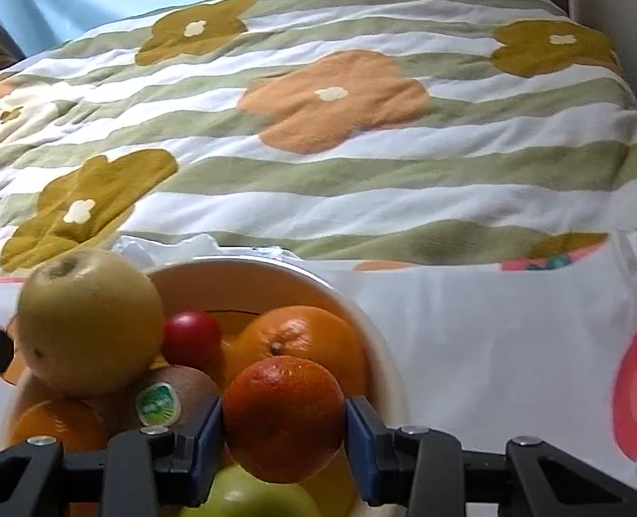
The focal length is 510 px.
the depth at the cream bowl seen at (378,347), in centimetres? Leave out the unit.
21.9
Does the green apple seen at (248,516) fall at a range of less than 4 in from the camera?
No
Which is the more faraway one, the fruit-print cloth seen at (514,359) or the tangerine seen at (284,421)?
fruit-print cloth
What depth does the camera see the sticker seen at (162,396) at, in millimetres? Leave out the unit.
210
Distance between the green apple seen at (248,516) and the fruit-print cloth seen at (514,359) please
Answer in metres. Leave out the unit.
0.152
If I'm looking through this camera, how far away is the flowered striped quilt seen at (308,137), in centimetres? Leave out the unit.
70.2
